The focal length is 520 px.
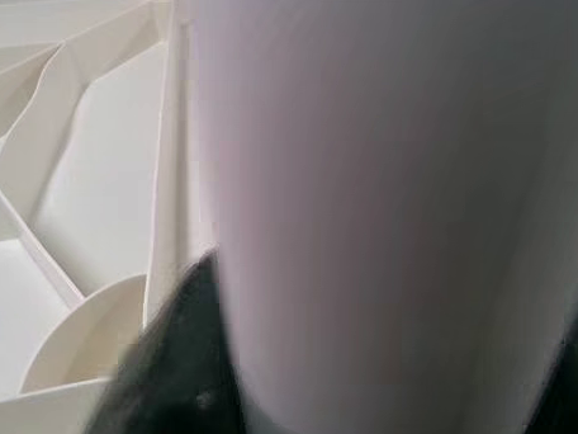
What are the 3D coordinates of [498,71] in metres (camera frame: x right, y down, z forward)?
(0.022, -0.015, 0.052)

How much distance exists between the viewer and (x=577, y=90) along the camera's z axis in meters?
0.07

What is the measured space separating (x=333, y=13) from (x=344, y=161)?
1.6 cm

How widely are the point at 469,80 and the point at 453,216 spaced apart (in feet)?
0.05

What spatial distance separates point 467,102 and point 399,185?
1.1 cm

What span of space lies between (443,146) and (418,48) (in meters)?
0.01

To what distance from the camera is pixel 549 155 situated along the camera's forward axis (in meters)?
0.06

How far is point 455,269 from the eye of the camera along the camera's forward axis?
59 millimetres

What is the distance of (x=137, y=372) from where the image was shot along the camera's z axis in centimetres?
6.3

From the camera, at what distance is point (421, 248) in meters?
0.06

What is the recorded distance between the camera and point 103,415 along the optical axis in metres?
0.06

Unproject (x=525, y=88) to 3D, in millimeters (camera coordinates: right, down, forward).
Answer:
(26, -14, 55)

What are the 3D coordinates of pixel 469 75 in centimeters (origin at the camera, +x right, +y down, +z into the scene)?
(1.9, -1.5, 5.1)

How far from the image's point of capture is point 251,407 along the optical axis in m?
0.07

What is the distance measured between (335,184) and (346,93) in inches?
0.40

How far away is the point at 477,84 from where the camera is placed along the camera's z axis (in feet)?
0.17

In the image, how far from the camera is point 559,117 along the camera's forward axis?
0.06m
